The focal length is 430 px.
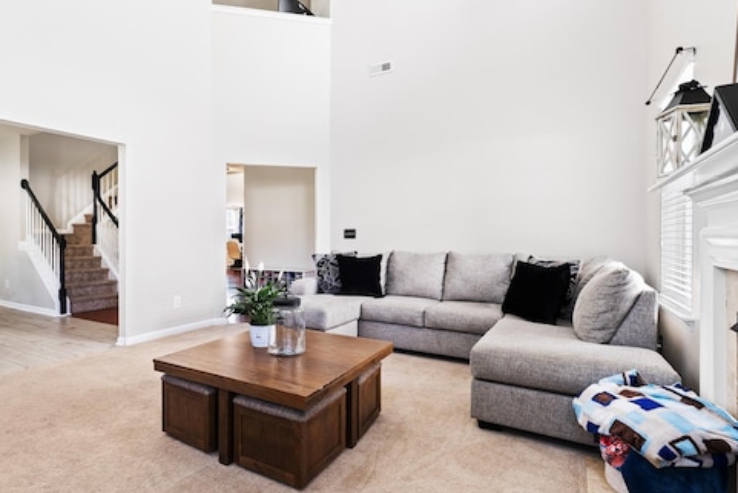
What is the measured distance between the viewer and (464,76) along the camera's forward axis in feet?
16.0

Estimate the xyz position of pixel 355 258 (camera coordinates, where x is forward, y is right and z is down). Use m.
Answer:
(4.69, -0.17, 0.14)

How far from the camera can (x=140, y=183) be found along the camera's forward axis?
14.1 ft

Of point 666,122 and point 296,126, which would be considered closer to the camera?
point 666,122

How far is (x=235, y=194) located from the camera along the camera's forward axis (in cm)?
1307

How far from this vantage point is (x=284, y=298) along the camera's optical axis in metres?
2.40

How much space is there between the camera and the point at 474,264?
4.36 metres

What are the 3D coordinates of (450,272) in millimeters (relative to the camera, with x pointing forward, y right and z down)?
(4455, 801, 271)

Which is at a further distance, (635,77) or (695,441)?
(635,77)

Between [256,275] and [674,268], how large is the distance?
113 inches

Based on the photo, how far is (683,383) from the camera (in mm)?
2492

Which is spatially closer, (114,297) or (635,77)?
(635,77)

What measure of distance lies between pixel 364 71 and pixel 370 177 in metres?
1.32

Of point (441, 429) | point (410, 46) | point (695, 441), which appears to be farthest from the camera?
point (410, 46)

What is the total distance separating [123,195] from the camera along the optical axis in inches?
164

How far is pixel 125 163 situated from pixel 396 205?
2.96 meters

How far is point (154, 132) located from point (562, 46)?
4.22m

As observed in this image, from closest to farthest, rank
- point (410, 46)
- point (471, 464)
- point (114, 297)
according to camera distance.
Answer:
point (471, 464) < point (410, 46) < point (114, 297)

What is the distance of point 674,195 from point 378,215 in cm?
287

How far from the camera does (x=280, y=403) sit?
1798 mm

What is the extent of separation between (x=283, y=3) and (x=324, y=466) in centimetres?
606

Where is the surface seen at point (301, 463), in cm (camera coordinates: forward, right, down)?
(179, -29, 92)

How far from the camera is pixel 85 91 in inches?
152
